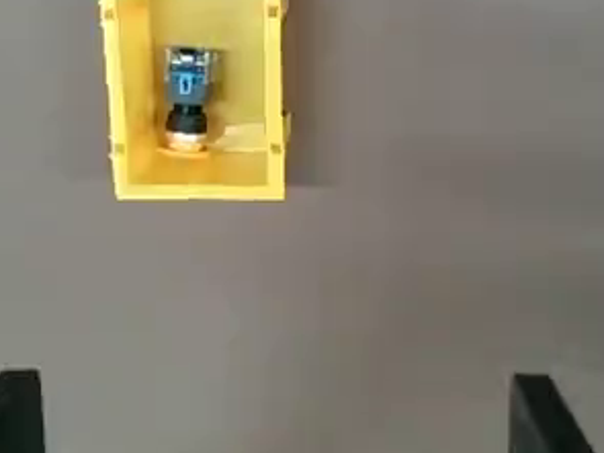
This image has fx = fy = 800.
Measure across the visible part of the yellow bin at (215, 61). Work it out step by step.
Physical size ≈ 10.9 cm
Endpoints: (106, 63), (282, 60)
Apparent size = √((282 − 106)² + (63 − 60)²) = 176 px
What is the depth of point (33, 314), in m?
0.637
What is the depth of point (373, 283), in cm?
62.3
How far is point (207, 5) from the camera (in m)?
0.561
